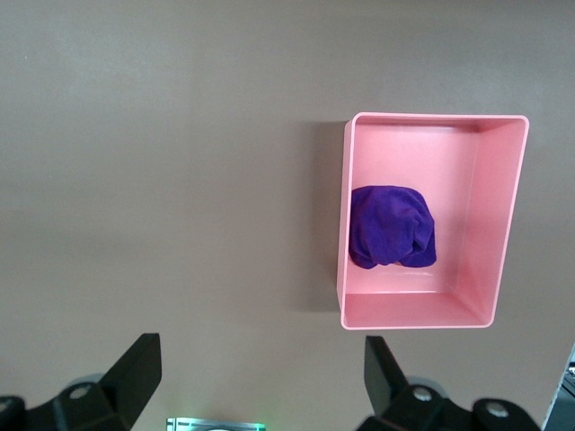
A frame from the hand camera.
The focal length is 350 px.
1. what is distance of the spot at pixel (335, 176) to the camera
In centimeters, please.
around 57 centimeters
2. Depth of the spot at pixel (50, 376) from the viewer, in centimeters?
around 65 centimeters
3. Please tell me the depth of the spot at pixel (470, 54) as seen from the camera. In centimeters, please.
around 53 centimeters
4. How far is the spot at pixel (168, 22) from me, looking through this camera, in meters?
around 0.51 meters
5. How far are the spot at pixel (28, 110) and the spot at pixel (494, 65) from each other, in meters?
around 0.72 meters
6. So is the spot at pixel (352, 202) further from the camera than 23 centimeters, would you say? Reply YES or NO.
YES
